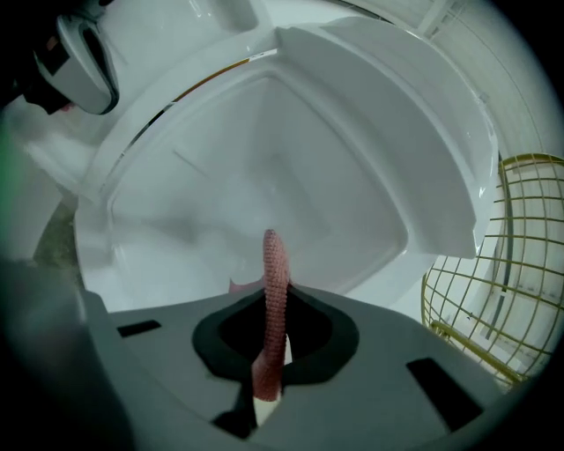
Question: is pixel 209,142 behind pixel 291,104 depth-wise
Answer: Yes.

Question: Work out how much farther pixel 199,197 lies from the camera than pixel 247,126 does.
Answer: Around 2.7 inches.

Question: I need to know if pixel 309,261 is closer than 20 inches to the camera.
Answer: Yes.

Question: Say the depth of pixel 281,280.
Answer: Around 3.5 inches.

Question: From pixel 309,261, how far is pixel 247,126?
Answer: Around 9.4 inches.

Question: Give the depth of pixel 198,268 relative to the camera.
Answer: Around 9.7 inches.

